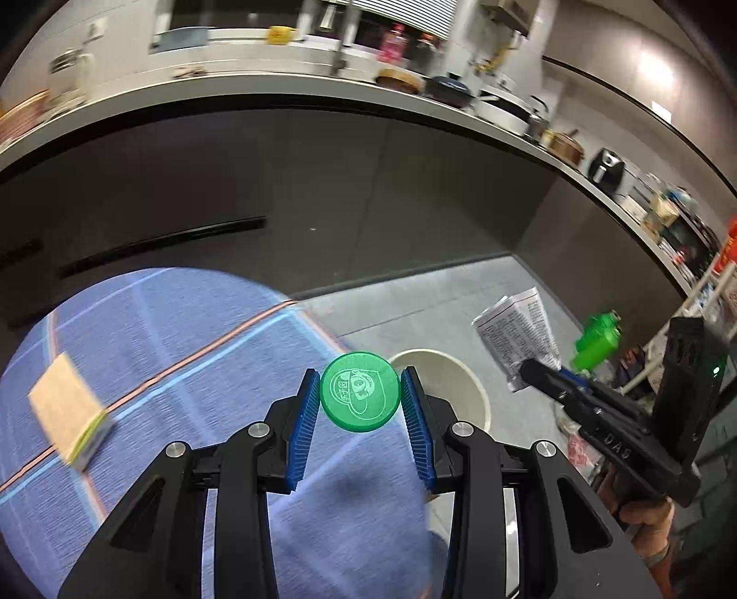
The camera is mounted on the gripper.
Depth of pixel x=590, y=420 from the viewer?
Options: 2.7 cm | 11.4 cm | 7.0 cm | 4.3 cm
11.4 cm

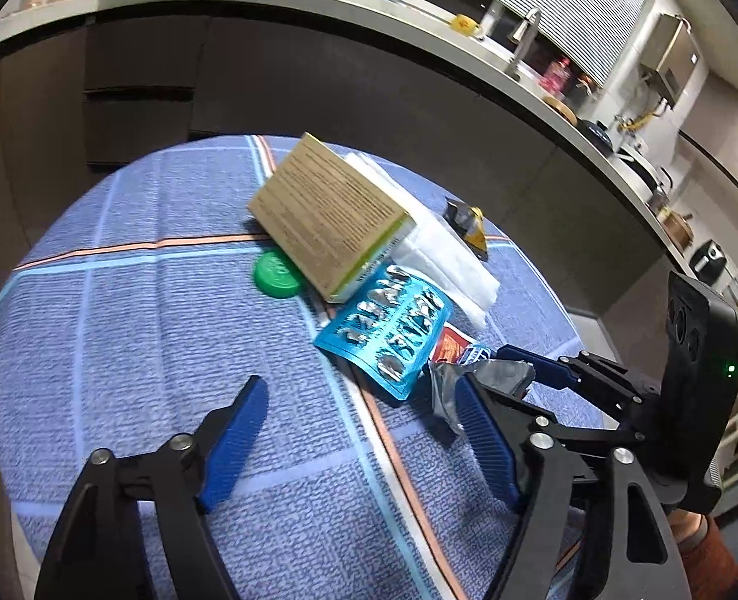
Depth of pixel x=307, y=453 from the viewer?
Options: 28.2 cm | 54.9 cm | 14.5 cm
14.5 cm

